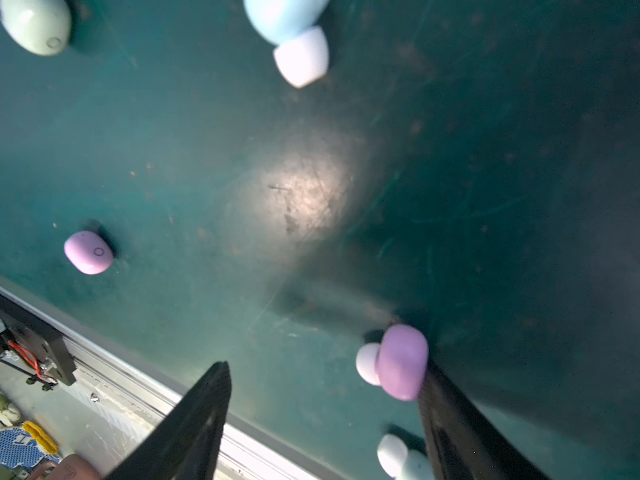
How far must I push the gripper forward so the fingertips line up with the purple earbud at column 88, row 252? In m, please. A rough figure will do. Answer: It's 0.05 m.
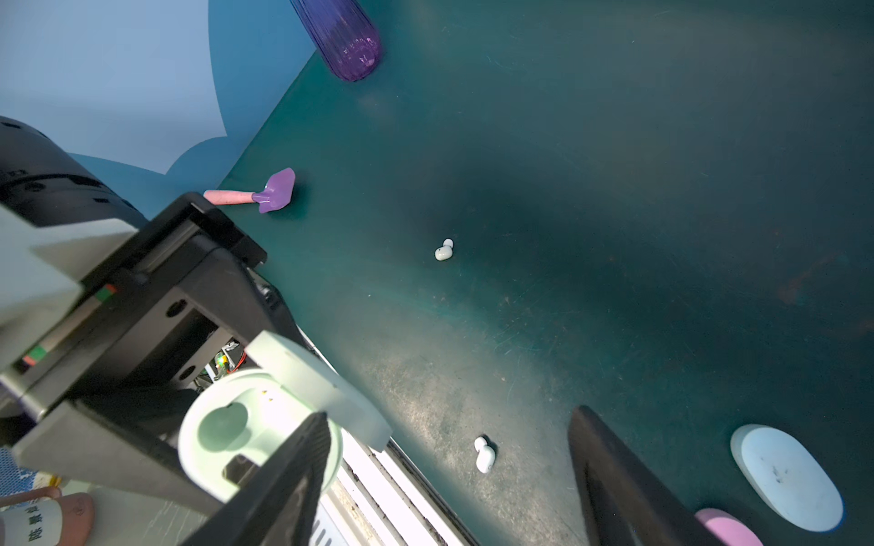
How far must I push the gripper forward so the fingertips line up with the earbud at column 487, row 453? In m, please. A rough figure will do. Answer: It's 0.13 m.
